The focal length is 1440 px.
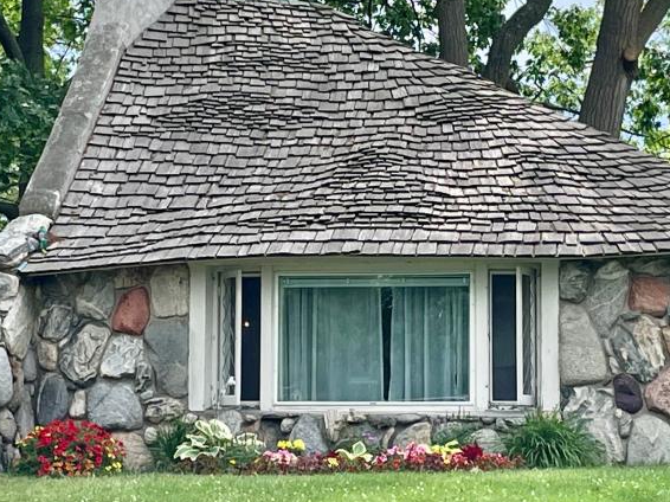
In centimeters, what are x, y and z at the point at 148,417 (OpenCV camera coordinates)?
(-195, 174, 1511)

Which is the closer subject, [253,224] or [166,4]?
[253,224]

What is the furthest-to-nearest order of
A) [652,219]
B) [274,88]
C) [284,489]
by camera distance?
[274,88]
[652,219]
[284,489]

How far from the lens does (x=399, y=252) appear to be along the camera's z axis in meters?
14.3

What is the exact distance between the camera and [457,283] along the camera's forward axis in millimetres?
15077

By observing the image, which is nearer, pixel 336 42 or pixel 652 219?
pixel 652 219

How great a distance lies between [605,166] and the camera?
1602 centimetres

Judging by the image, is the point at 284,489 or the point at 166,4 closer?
the point at 284,489

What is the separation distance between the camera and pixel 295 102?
17.4 m

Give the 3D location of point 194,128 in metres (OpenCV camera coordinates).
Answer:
(-1.66, -1.45, 17.23)

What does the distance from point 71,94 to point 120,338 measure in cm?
374

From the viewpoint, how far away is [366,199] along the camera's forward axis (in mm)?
15092

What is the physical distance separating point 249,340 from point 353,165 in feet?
7.44

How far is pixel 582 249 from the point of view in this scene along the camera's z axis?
46.8 feet

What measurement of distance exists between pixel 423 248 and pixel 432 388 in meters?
1.63

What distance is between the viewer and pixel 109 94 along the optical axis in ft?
58.5

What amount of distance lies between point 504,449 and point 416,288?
1.99m

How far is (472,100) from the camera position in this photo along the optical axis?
1694 centimetres

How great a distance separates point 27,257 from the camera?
15730mm

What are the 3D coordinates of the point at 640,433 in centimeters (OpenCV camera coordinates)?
(310, 185, 1442)

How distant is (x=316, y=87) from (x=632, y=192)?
13.9 feet

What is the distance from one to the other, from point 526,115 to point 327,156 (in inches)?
95.5

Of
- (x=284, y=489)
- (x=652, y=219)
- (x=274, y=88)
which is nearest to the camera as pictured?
(x=284, y=489)
